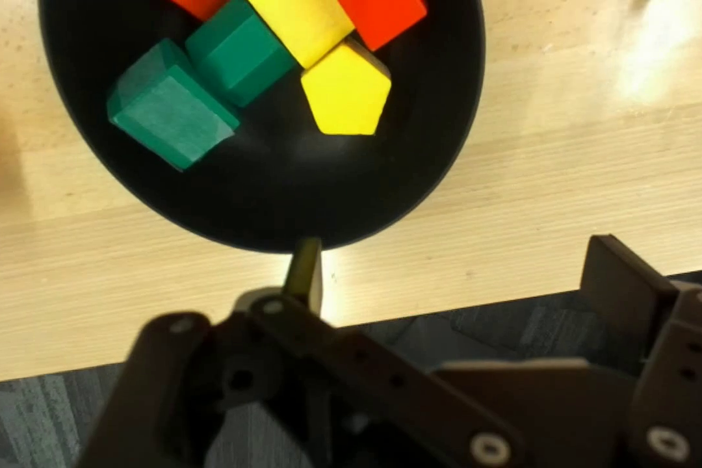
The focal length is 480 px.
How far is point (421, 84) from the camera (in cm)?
24.0
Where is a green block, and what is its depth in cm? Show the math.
Pixel: (173, 124)
Endpoints: (134, 139), (200, 84)
Size in the image = sqrt((200 - 134)**2 + (139 - 84)**2) = 86 px
True size ~ 3.9 cm
Depth = focal length * true size / size in the image = 480 * 3.9 / 86 = 21.8 cm
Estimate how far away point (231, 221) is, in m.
0.244
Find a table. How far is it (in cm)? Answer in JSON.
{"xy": [515, 249], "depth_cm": 31.4}
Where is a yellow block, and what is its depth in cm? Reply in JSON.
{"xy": [300, 26], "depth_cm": 21.0}
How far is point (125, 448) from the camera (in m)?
0.074
